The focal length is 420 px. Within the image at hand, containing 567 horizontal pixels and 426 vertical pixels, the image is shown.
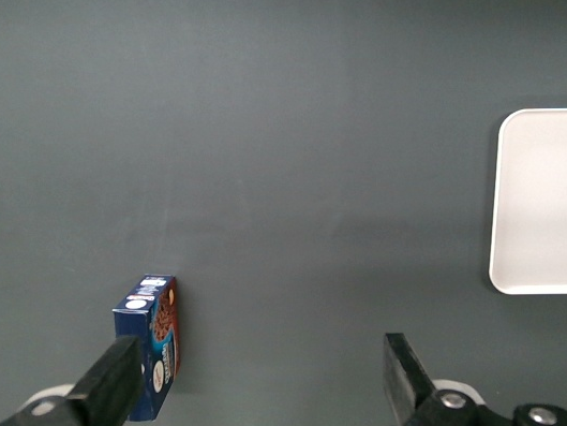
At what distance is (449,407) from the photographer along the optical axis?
10.0cm

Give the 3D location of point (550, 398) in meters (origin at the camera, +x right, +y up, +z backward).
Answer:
(0.413, -0.286, -0.642)

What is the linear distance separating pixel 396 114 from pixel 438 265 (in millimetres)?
226

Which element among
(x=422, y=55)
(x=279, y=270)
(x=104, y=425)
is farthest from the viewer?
(x=279, y=270)

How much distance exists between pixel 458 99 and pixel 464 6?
11.6 centimetres

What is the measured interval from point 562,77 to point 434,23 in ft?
0.612

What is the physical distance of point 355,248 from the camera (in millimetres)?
599

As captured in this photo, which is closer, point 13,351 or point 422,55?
point 422,55

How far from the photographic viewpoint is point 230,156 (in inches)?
22.67

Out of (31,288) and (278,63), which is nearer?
(278,63)

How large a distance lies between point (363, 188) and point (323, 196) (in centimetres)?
5.8

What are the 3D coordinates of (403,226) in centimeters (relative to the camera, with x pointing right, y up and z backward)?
(17.1, -1.9, -59.0)

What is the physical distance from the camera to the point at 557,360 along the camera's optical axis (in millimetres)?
627

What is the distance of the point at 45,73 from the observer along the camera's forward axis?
0.558 metres

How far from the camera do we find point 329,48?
0.541 metres

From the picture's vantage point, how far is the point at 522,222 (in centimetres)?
58.5

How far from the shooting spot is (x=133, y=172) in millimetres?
585

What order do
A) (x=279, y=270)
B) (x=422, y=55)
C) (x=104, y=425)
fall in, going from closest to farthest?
1. (x=104, y=425)
2. (x=422, y=55)
3. (x=279, y=270)

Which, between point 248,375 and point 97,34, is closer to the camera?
point 97,34

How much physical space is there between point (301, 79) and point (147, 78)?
0.208 m

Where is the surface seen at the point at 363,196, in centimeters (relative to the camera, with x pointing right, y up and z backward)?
(11.3, 2.3, -58.2)

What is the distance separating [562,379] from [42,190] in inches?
32.40

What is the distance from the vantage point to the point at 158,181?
0.587 m
